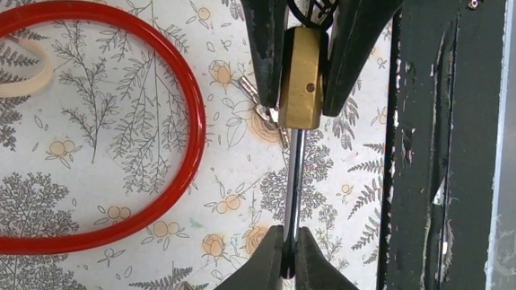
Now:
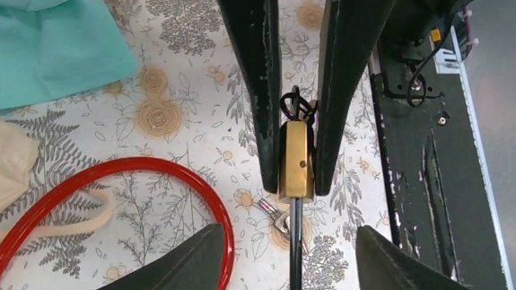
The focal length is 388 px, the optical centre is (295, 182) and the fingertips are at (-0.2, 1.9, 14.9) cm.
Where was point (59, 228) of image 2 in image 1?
out of view
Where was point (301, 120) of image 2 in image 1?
[314, 25]
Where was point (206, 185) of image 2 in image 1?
[175, 51]
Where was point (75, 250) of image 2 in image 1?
[8, 116]
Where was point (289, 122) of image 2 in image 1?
[298, 29]
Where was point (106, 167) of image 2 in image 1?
[41, 10]
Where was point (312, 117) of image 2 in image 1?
[330, 16]
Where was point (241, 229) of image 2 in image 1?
[215, 111]
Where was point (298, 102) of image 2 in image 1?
out of view
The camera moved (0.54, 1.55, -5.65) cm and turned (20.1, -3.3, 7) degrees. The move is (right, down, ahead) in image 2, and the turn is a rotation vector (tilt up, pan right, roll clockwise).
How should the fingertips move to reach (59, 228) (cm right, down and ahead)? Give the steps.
Same point in image 1: out of view, so can't triangulate
Depth: about 32.1 cm
Right of the camera: about -19.8 cm
Down from the camera: about 3.8 cm
From the fingertips = (right, down, depth) - fingertips = (-19.8, 3.8, 32.1) - (-0.2, 1.9, 14.9) = (-19.6, 1.9, 17.2) cm
Is that point where the fingertips would close? no
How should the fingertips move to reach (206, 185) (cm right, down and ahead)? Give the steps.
Same point in image 1: (175, 51)
Lens distortion: small
Without the rotation = (175, 51) rotated by (-20.1, 3.3, -7) degrees = (198, 205)
Disparity in y = 205 - 185 = 20 px
Pixels from centre = 205 - 182 = 23 px
Depth = (focal length * move down - pixels from centre * move ahead) / disparity = (388 * 1.55 - 23 * (-5.65)) / 20 = (601.4 - (-129.95)) / 20 = 731.35 / 20 = 36.6 cm
Right of the camera = (x - centre x) * depth / focal length = (206 - 295) * 36.6 / 388 = -8.4 cm
Down from the camera = (y - centre y) * depth / focal length = (185 - 182) * 36.6 / 388 = 0.3 cm
From the fingertips = (right, down, depth) - fingertips = (-8.4, 0.3, 36.6) - (-0.2, 1.9, 14.9) = (-8.2, -1.6, 21.7) cm
Is that point where the fingertips would close? no
